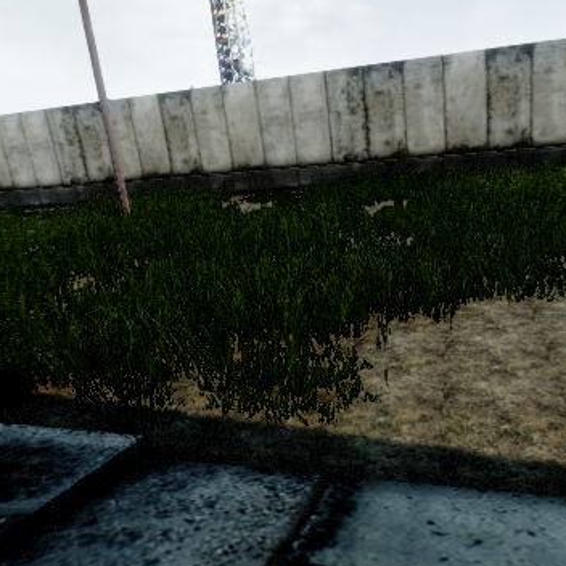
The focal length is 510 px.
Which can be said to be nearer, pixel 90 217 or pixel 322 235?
pixel 322 235

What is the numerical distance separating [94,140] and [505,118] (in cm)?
1460

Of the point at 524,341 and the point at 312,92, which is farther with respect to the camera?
the point at 312,92

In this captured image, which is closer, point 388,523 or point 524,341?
point 388,523

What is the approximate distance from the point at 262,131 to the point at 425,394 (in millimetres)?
14396

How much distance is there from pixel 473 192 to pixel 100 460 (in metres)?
10.9

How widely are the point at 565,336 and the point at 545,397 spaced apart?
131 centimetres

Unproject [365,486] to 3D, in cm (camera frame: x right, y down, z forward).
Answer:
(59, 142, 364)

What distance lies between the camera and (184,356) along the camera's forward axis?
216 inches

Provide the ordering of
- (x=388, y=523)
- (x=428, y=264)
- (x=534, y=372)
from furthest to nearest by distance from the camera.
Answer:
(x=428, y=264), (x=534, y=372), (x=388, y=523)

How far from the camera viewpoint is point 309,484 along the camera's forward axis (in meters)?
3.70

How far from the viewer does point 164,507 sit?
11.3 ft

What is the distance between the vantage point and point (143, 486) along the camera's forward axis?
378cm

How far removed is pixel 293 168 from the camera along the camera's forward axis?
17.6 m

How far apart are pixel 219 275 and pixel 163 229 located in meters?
5.09

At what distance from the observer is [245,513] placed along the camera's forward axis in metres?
3.30

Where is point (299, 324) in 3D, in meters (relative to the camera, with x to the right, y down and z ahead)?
(0.21, 0.46, 6.02)

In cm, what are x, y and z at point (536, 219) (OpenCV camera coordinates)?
(453, -115, 895)

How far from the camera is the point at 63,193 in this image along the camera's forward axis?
20.8m

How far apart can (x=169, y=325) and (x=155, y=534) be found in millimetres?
3388

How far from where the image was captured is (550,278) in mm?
6473

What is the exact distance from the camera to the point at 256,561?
9.03ft

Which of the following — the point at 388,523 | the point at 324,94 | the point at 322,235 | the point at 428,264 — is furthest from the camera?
the point at 324,94
